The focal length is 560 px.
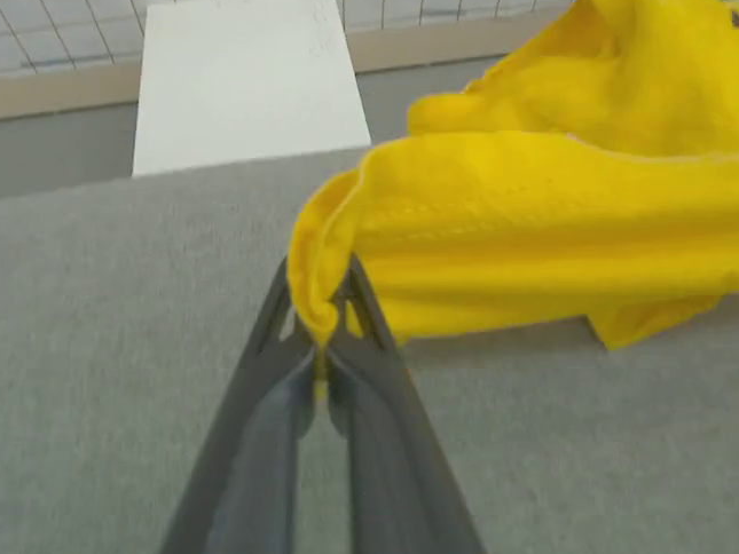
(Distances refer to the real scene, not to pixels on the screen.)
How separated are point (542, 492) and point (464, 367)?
0.038m

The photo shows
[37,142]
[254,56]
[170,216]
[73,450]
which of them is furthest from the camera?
[37,142]

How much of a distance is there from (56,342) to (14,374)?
0.64 inches

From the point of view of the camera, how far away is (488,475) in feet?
0.510

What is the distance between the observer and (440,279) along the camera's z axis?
5.07 inches

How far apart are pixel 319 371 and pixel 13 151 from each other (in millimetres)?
798

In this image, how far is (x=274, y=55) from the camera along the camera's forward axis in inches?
22.67

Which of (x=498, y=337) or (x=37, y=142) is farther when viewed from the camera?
(x=37, y=142)

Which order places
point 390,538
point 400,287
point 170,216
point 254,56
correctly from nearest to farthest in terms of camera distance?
point 390,538 < point 400,287 < point 170,216 < point 254,56

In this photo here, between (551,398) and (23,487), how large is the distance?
0.500 feet

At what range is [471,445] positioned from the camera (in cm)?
15.9

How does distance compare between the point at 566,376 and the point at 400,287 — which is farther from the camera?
the point at 566,376

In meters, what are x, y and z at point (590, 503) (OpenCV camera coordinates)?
(0.055, 0.057, 0.152)

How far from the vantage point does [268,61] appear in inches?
22.44

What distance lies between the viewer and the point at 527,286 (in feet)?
0.436

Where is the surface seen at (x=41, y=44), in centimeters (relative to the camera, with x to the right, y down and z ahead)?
(-40.6, -29.0, 62.8)

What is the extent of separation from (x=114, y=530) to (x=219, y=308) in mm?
71

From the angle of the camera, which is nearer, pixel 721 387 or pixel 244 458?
pixel 244 458

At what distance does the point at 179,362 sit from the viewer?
173 millimetres

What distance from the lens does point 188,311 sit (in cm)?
18.3

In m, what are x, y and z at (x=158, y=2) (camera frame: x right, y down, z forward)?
(-0.249, -0.327, 0.615)

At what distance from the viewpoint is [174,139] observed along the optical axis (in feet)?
1.691
